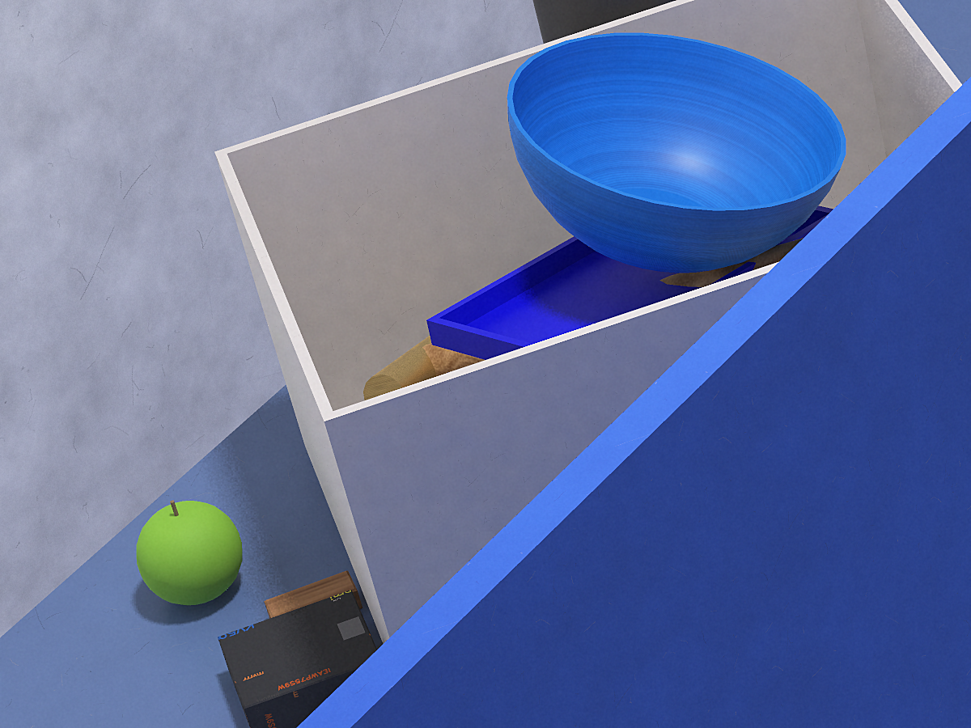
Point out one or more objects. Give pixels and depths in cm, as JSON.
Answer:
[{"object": "box", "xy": [296, 659], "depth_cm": 219.4}]

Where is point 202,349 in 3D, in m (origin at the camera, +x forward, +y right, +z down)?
(2.937, -0.213, -0.011)

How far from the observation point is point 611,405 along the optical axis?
2080 mm

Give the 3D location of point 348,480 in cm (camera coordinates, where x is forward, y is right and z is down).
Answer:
(206.2, -7.3, 6.1)

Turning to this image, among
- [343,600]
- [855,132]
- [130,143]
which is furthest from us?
[130,143]

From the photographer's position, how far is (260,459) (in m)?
2.41

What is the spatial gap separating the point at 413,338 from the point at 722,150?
0.806 feet

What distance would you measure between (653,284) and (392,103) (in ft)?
0.66

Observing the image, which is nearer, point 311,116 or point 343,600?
point 343,600

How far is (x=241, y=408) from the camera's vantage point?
2987 mm

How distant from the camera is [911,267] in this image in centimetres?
171.3

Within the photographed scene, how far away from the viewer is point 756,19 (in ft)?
7.62

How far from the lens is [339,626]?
2209 mm

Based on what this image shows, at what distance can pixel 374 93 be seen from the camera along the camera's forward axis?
302.3cm

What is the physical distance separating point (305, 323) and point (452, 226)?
10.7 centimetres

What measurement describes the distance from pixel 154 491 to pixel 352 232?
2.126 feet

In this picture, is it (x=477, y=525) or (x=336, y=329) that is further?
(x=336, y=329)

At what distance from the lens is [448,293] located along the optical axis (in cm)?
237.0
